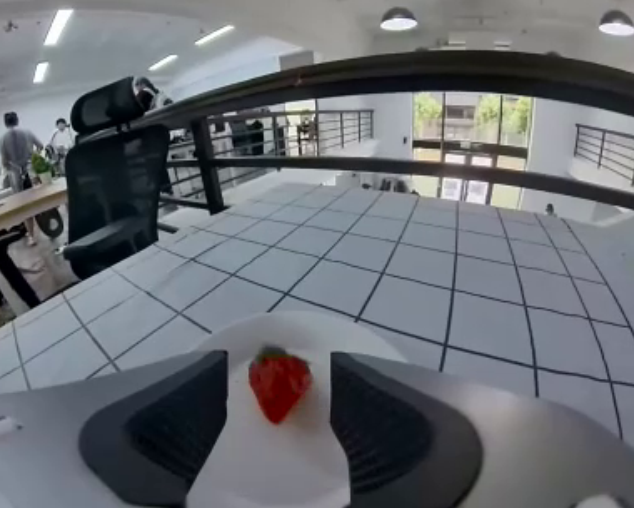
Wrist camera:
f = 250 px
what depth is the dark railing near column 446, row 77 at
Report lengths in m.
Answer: 0.390 m.
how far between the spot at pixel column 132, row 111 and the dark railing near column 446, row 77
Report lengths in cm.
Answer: 96.0 cm.
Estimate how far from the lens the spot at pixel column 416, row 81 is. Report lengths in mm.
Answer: 418 mm.
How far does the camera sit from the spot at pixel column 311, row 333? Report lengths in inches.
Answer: 6.9 in.
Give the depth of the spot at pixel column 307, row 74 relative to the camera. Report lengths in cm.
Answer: 49.5 cm.
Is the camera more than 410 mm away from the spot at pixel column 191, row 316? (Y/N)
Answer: N.
